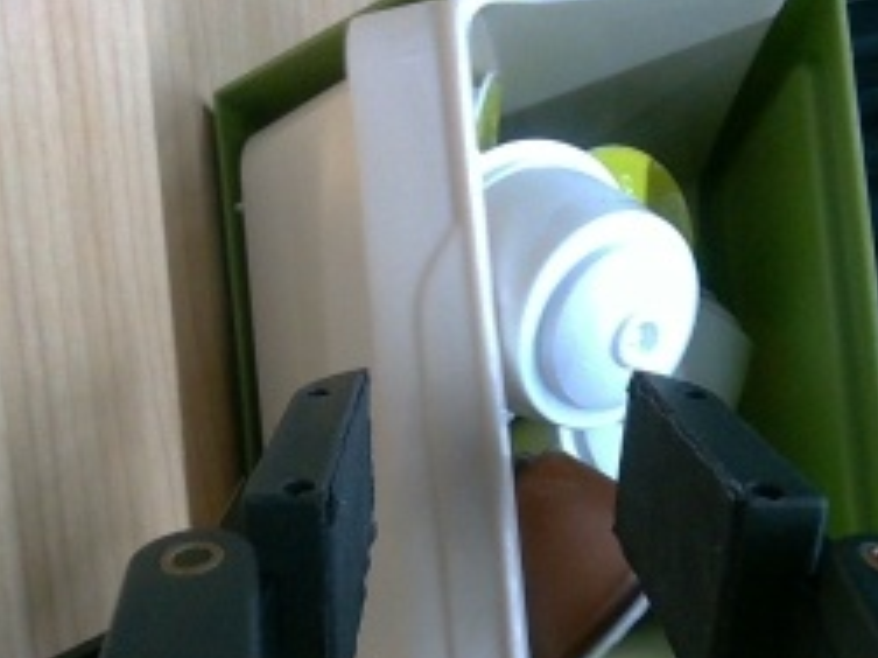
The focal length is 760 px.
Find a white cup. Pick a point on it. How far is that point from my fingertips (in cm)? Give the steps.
Where the fingertips would meet: pixel (482, 446), depth ≈ 11.2 cm
White cup: pixel (589, 257), depth ≈ 9.9 cm
Ahead = object depth - fingertip depth = 9.9 - 11.2 = -1.3 cm
Right of the fingertips ≈ 1.3 cm
Down from the fingertips ≈ -2.5 cm
Straight-line distance = √(ahead² + right² + down²) = √((-1.3)² + 1.3² + (-2.5)²) = 3.1 cm
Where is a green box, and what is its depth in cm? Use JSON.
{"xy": [785, 260], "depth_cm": 16.1}
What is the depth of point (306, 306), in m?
0.142
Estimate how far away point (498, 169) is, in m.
0.116
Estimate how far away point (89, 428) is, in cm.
12.0
